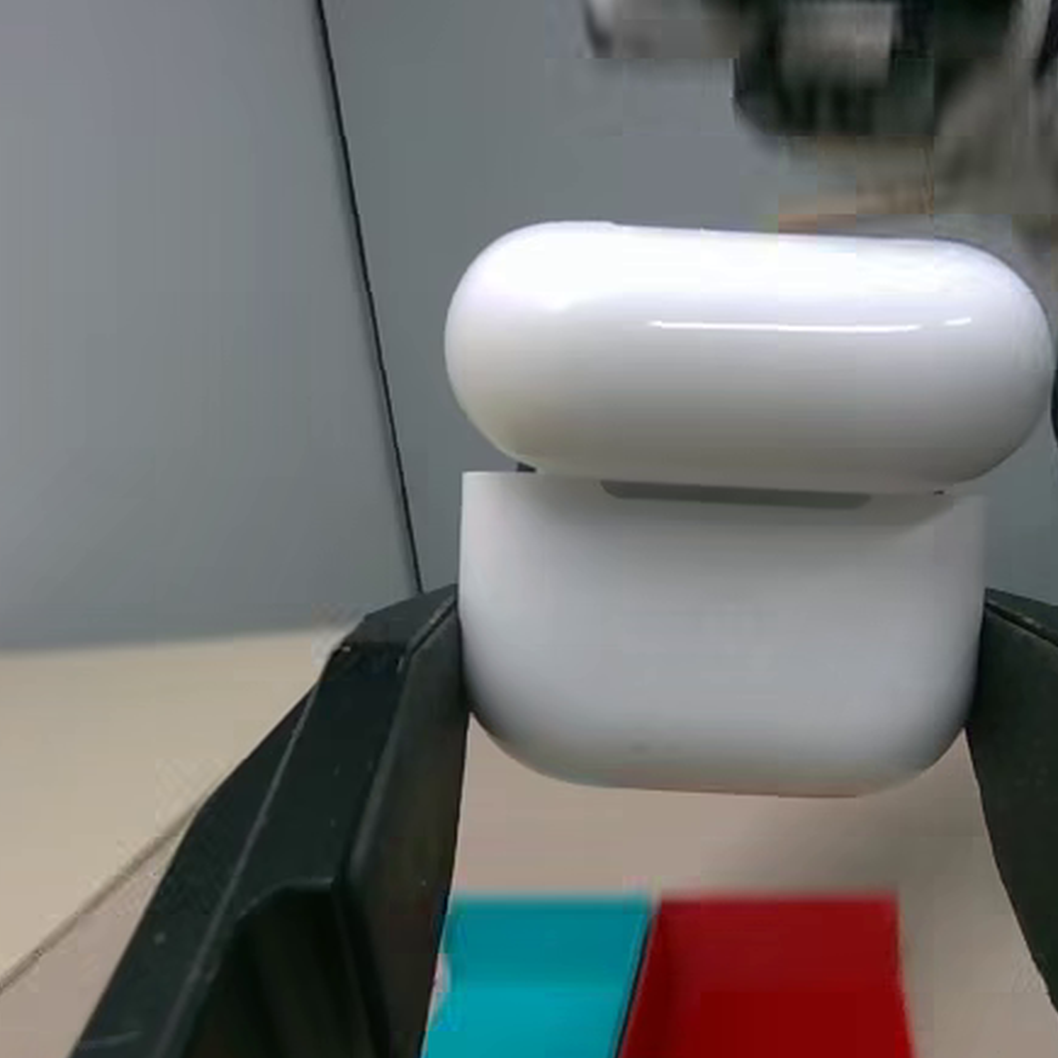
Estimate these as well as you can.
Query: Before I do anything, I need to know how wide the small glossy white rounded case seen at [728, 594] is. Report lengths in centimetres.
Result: 5 cm
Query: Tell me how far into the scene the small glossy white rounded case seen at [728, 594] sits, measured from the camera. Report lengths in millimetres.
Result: 88 mm
